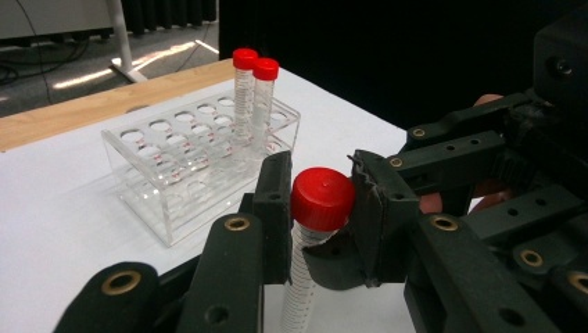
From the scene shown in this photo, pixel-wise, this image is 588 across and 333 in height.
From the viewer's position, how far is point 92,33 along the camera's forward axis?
1.83 meters

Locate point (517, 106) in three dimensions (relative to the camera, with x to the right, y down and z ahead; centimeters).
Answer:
(10.2, -2.8, 13.6)

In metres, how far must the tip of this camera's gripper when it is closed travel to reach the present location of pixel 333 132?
0.31

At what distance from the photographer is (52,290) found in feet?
0.68

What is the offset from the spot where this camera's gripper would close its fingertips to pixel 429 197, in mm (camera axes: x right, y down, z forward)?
(50, 6, 18)

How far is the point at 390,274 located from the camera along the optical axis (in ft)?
0.27

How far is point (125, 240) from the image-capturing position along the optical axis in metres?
0.24

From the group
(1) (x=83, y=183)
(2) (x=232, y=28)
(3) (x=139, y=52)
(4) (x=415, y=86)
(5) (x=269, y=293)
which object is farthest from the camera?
(3) (x=139, y=52)

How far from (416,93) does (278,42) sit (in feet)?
2.35

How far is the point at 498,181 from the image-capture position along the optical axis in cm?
14.8

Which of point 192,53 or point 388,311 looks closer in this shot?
point 388,311

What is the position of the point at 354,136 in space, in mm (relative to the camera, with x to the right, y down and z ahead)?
(83, -42, 417)

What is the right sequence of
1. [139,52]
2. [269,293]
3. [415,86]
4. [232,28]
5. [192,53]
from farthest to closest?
[192,53] → [139,52] → [232,28] → [415,86] → [269,293]

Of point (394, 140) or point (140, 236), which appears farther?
point (394, 140)

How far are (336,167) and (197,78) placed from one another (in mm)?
301

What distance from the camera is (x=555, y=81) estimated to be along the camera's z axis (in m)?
0.12

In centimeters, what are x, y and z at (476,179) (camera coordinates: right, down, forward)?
(8.2, 0.6, 13.5)

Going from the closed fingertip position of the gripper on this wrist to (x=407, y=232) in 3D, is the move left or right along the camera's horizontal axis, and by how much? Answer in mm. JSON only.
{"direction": "right", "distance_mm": 18}

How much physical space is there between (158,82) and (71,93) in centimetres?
127.5

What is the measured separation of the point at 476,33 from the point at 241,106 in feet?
2.45

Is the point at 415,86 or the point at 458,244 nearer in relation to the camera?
the point at 458,244

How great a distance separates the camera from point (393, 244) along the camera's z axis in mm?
76

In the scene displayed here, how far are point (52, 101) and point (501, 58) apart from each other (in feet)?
5.62

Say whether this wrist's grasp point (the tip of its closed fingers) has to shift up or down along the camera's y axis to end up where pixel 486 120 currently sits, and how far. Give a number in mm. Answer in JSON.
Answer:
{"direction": "up", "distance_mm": 30}

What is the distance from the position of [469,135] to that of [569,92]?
1.49 inches

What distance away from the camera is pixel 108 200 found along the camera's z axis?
272 millimetres

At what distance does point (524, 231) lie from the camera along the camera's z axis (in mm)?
96
